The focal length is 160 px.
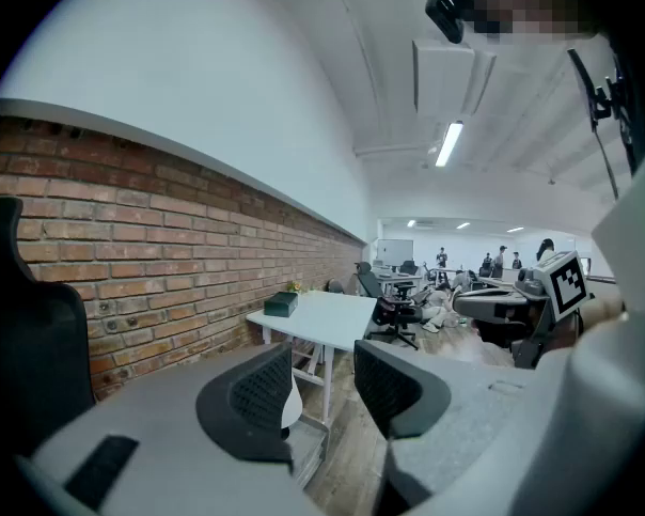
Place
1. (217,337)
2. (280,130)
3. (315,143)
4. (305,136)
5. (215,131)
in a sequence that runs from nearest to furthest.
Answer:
(215,131) → (217,337) → (280,130) → (305,136) → (315,143)

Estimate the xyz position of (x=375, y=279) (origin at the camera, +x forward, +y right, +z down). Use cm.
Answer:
(218.4, 73.7, 29.8)

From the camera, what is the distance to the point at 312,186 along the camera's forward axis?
1155 millimetres

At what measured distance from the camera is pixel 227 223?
28.22 inches

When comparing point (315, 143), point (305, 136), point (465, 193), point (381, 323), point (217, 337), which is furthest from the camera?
point (465, 193)

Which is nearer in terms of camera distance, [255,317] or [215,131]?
[215,131]

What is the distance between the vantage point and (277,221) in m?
1.043

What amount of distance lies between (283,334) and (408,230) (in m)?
4.635

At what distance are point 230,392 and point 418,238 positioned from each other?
5.284m

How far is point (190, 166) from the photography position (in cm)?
50.8

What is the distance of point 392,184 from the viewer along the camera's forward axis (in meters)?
3.512

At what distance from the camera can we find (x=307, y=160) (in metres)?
1.058

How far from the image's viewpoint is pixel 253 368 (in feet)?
0.228

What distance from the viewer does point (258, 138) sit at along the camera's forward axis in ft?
2.120

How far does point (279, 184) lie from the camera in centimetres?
82.4

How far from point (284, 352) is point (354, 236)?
102.76 inches

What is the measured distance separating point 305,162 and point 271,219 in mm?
473

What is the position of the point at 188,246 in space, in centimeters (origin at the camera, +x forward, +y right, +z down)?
(54.7, -54.0, -4.9)

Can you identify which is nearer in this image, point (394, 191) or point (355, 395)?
point (355, 395)

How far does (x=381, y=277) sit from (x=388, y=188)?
2.259 meters

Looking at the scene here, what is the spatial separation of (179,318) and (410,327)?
9.303ft

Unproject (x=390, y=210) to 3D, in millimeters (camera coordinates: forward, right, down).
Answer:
(3674, 1637, -1145)
